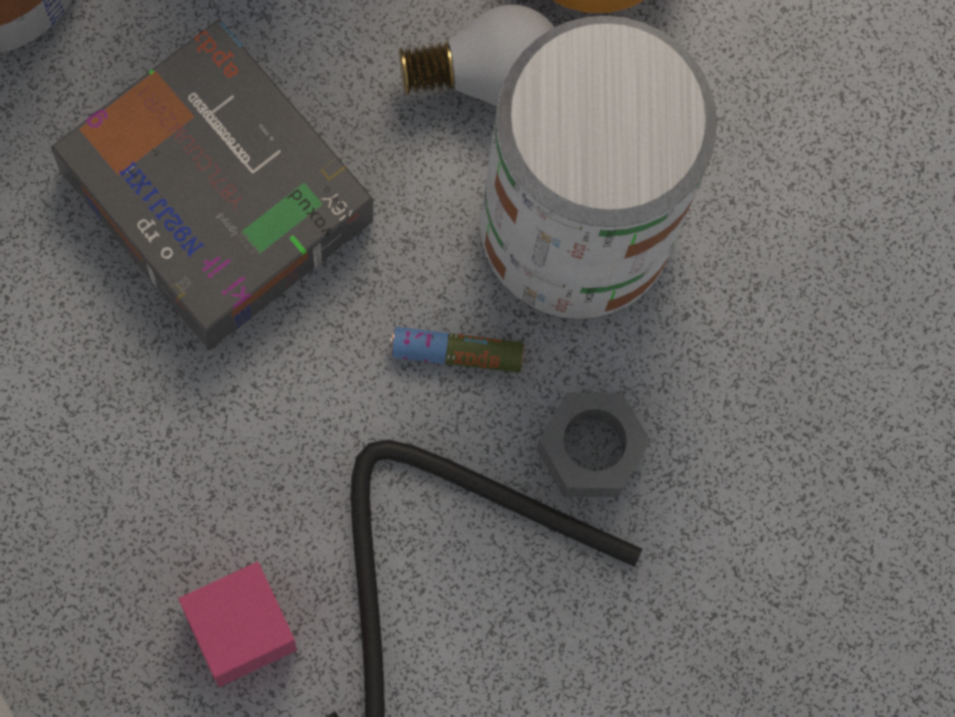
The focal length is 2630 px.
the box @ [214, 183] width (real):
74 mm
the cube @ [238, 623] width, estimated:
28 mm
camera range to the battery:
880 mm
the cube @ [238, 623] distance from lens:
838 mm
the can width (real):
65 mm
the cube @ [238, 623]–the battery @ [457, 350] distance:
119 mm
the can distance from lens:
780 mm
